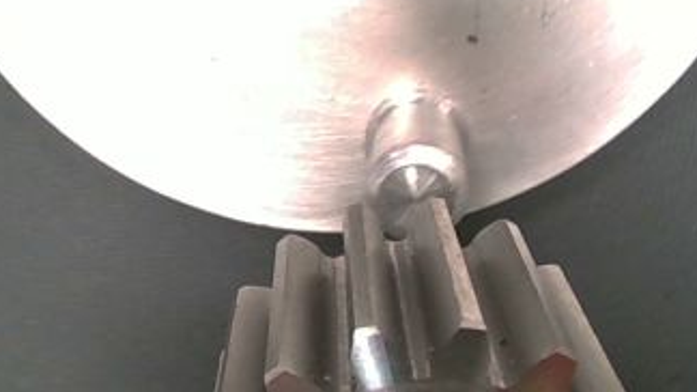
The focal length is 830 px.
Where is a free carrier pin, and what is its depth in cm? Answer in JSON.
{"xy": [409, 149], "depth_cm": 12.4}
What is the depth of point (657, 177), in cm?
14.9
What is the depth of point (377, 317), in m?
0.075
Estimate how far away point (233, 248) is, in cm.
16.1
